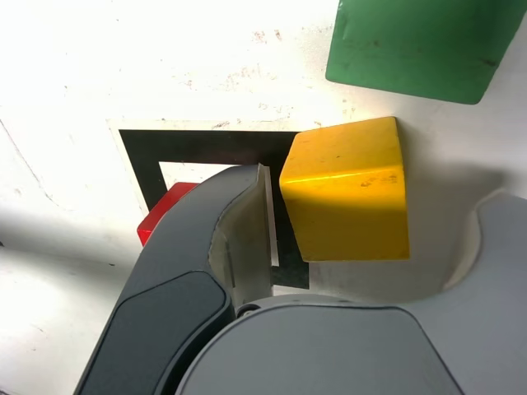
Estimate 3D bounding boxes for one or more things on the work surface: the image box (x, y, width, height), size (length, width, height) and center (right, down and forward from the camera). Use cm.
yellow cube: [280, 117, 129, 145]; [3.8, 3.8, 4.4]; [3.3, -0.5, 12.7] cm

